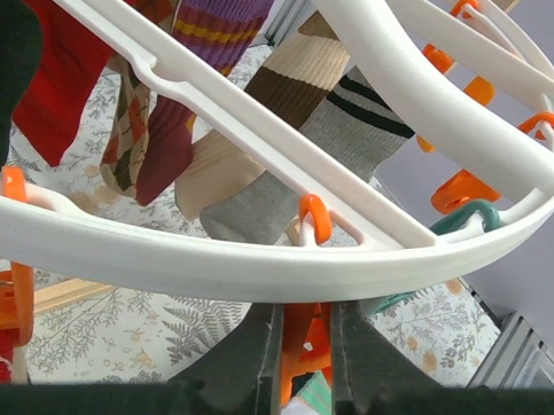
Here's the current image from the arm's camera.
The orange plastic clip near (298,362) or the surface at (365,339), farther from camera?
orange plastic clip near (298,362)
